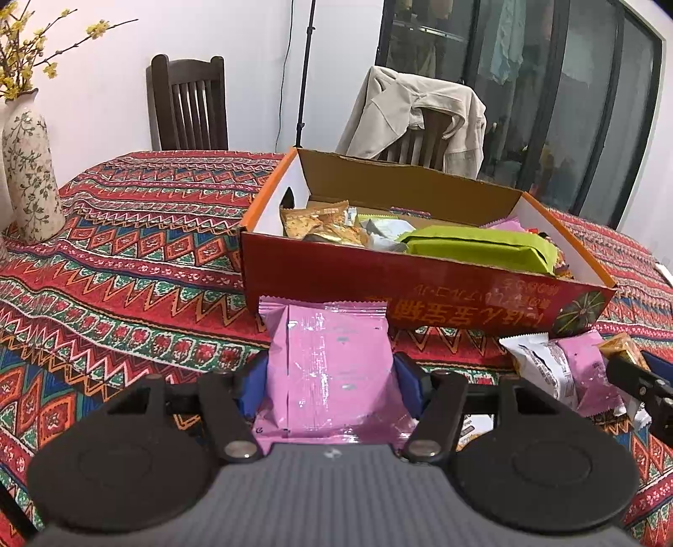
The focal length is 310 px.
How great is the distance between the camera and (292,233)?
264 mm

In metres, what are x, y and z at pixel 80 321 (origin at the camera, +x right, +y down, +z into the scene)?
(-0.201, 0.032, 0.189)

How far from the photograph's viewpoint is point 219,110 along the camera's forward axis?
0.901m

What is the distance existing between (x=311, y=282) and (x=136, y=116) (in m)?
0.685

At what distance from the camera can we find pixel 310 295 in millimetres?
216

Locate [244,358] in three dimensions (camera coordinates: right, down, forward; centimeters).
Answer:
(-5.9, 5.1, 19.7)

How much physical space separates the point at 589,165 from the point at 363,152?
1.940 metres

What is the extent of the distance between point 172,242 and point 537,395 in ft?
1.067

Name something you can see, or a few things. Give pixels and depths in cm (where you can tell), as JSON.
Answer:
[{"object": "red cardboard box", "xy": [421, 290], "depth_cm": 20.9}, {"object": "floral vase", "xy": [32, 168]}, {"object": "pink snack packet", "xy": [332, 362], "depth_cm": 14.1}]

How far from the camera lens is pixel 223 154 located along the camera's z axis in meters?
0.541

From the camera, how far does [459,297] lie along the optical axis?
211 millimetres

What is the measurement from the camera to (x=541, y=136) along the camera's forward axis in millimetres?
1608

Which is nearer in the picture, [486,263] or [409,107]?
[486,263]

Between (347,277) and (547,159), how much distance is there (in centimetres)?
235.6

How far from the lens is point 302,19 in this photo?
1.192 m

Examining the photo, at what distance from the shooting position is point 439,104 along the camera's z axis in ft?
3.333

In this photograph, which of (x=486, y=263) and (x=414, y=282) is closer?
(x=414, y=282)

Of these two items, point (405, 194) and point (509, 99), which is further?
point (509, 99)
